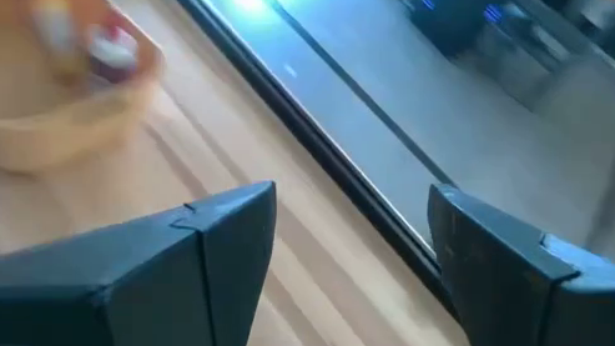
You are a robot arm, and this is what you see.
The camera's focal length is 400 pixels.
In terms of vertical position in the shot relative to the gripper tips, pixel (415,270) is further down.
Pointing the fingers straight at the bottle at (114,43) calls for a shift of 0.166 m left and 0.010 m up.
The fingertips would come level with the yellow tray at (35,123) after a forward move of 0.147 m.
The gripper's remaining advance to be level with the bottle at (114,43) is 0.210 m.
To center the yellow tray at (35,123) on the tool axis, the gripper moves 0.195 m left and 0.031 m down.
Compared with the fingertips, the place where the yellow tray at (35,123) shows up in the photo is higher.
